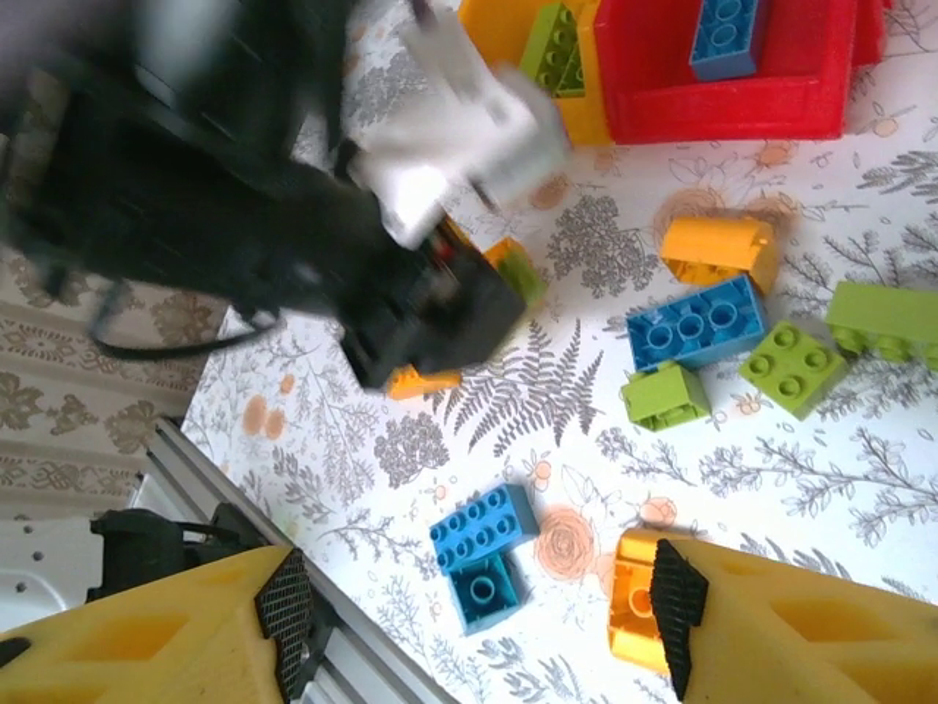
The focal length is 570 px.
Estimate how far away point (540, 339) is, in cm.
36.7
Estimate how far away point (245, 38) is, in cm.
14.0
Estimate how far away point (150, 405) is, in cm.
68.8
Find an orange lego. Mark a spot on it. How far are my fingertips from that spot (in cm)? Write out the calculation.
Where the fingertips would meet: at (480, 569), depth ≈ 9.3 cm
Orange lego: at (705, 250), depth ≈ 27.6 cm
Forward = object depth - fingertip depth = 27.6 - 9.3 = 18.3 cm
Right of the fingertips ≈ 11.1 cm
Down from the fingertips ≈ -8.5 cm
Straight-line distance = sqrt(forward^2 + right^2 + down^2) = sqrt(18.3^2 + 11.1^2 + (-8.5)^2) = 23.0 cm
